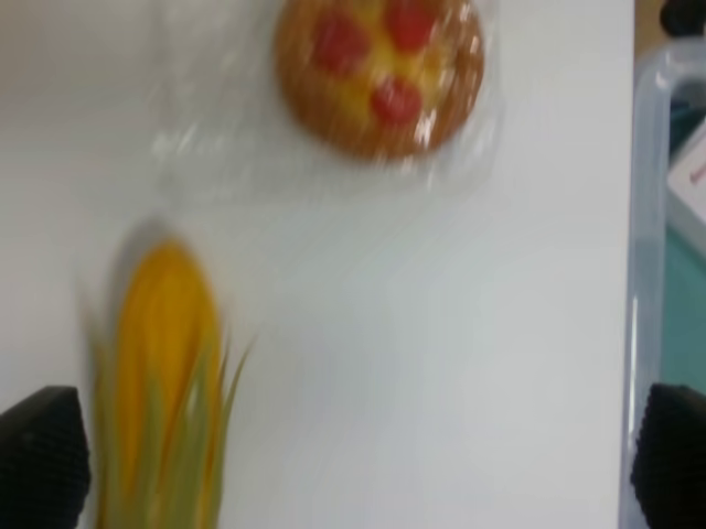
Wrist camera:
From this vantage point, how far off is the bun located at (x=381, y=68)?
234 millimeters

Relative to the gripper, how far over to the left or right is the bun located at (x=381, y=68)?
right by 7 millimeters

